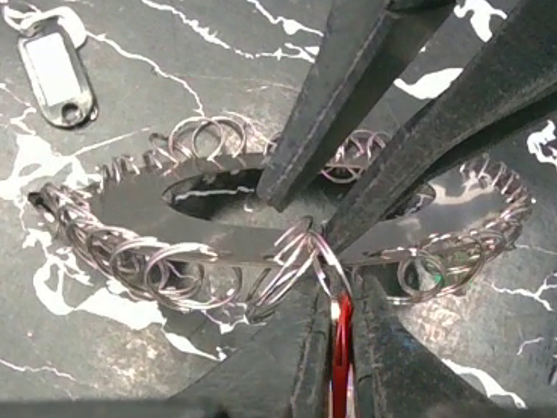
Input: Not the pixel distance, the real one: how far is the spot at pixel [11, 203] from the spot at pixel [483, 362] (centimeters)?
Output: The spot at pixel [11, 203] and the spot at pixel [483, 362] are 19.8 cm apart.
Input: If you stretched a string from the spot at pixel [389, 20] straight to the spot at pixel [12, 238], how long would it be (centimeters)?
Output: Straight-line distance, the spot at pixel [389, 20] to the spot at pixel [12, 238]: 19.8 cm.
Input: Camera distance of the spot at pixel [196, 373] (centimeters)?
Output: The distance between the camera and the spot at pixel [196, 373] comes out to 25.3 cm.
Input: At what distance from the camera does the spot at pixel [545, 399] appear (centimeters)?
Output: Relative to the camera, the spot at pixel [545, 399] sits at a depth of 25.8 cm.
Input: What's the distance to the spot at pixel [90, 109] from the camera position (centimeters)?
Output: Looking through the camera, the spot at pixel [90, 109] is about 27.9 cm away.
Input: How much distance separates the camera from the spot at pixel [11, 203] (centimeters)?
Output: The camera depth at the spot at pixel [11, 203] is 26.7 cm.
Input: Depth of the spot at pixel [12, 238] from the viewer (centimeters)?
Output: The spot at pixel [12, 238] has a depth from the camera of 26.3 cm.
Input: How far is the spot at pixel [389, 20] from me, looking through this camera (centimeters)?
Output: The camera sees the spot at pixel [389, 20] at a depth of 11.2 cm.
